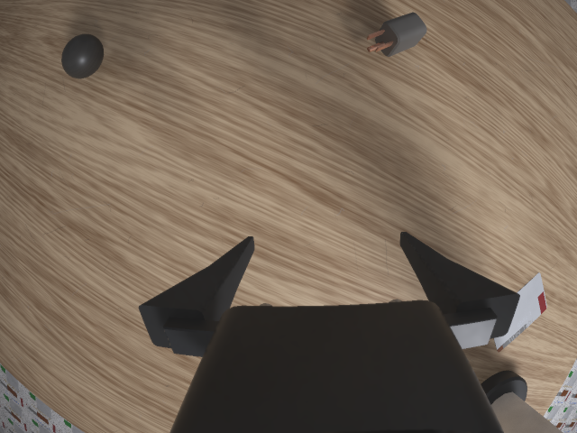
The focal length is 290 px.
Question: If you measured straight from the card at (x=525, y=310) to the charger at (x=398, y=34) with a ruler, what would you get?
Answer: approx. 304 mm

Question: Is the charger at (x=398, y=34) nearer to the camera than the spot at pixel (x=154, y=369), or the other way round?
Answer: the charger at (x=398, y=34)

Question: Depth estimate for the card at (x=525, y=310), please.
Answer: approx. 234 mm

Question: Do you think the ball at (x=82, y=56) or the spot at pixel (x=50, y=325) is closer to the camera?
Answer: the ball at (x=82, y=56)

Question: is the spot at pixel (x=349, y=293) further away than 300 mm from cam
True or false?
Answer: false

